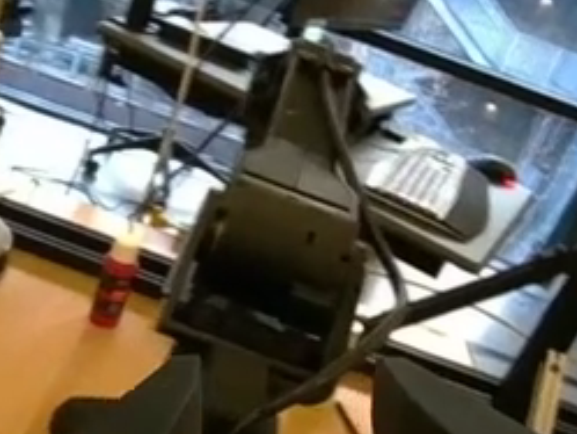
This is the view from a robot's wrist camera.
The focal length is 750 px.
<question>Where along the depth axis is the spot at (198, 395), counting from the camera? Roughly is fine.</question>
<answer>~10 centimeters.</answer>
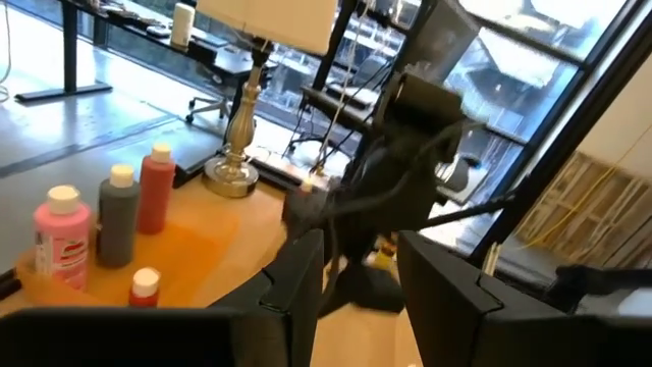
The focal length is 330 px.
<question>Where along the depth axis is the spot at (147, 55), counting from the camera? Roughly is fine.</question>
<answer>~355 centimeters.</answer>
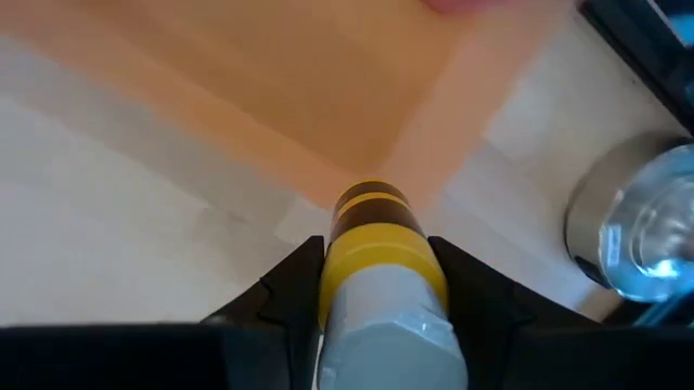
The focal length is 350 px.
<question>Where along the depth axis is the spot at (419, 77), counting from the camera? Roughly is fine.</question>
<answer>~23 centimeters.</answer>
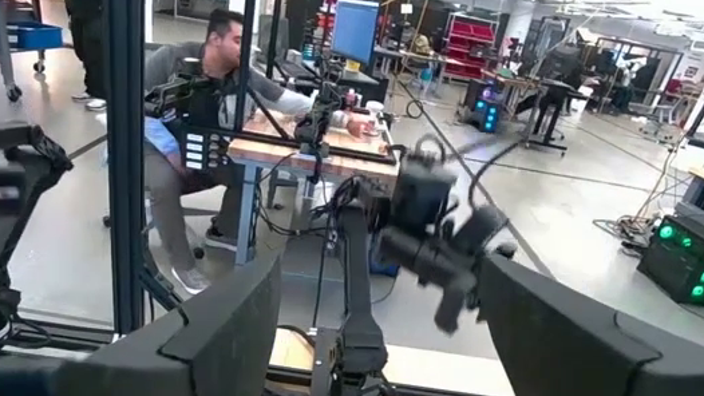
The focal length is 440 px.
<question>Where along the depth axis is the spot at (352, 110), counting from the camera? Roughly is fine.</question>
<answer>~261 centimeters.</answer>
